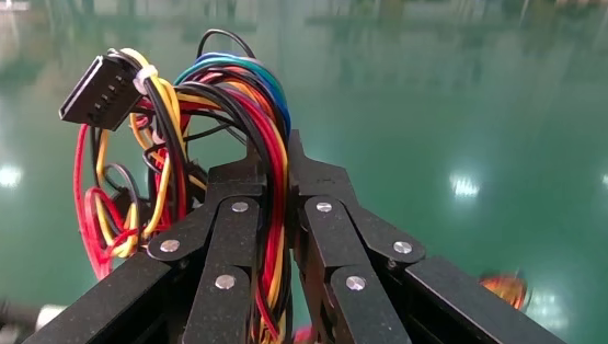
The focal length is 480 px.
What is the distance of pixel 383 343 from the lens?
8.3cm

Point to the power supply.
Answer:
(161,149)

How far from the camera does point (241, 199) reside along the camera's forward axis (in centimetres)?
13.1

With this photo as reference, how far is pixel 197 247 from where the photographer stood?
108mm

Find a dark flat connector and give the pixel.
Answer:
[101,91]

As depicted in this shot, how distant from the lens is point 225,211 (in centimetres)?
12.3

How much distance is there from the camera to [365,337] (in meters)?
0.084

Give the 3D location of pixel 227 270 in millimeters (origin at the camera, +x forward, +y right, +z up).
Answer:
(100, -16, -20)

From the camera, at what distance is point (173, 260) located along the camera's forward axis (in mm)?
102

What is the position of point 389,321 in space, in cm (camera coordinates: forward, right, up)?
(8.8, 1.5, -2.6)

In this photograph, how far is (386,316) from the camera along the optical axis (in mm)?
89

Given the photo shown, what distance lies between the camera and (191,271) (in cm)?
10.7
